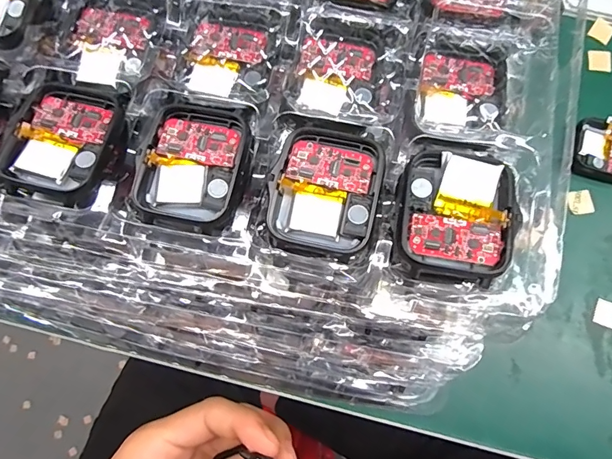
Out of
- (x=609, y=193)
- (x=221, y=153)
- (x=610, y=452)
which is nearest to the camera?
(x=221, y=153)

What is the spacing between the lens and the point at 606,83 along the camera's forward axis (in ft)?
0.937

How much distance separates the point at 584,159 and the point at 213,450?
287 mm

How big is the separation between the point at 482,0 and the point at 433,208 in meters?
0.097

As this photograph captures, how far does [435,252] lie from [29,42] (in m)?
0.179

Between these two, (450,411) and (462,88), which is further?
(450,411)

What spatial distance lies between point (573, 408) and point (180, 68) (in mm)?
284

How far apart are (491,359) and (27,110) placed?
266 mm

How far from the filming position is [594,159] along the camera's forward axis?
26.5 cm

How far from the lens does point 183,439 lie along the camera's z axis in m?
0.208

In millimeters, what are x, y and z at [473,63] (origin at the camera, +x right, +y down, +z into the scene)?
(69, -69, 172)

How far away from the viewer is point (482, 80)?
0.170 meters

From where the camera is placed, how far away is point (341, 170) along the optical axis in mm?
149

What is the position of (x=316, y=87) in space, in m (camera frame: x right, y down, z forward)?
(0.004, -0.058, 0.170)

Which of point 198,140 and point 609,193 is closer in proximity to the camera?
point 198,140

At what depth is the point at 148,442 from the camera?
0.208 m

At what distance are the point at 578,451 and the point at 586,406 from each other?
0.087ft

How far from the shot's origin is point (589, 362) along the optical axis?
25.0 centimetres

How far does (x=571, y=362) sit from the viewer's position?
0.822 feet

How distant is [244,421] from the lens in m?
0.200

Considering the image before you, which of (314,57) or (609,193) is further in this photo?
(609,193)

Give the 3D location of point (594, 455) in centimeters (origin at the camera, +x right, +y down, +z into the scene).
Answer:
(16.9, 13.2, 24.2)

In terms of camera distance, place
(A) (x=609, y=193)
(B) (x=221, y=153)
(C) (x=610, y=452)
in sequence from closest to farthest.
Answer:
(B) (x=221, y=153)
(C) (x=610, y=452)
(A) (x=609, y=193)
